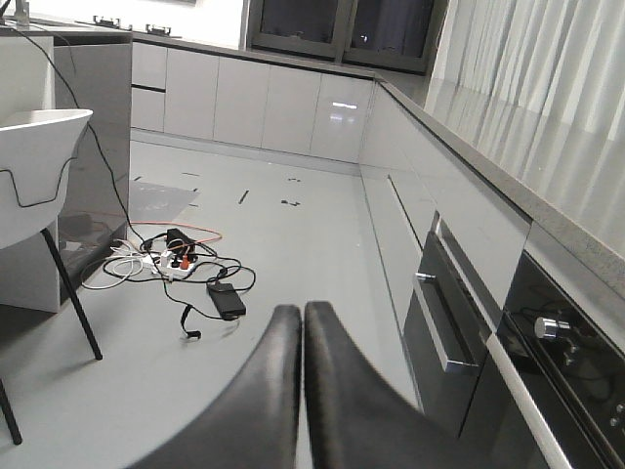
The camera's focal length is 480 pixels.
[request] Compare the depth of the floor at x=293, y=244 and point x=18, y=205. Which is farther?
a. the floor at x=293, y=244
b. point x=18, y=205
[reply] a.
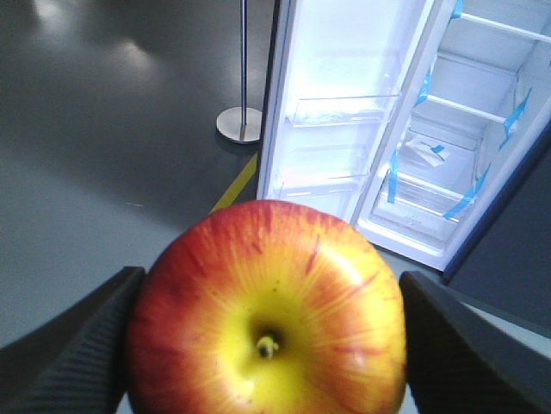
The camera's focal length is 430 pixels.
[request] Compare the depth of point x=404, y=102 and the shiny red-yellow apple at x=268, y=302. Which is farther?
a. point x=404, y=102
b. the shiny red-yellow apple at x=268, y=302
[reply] a.
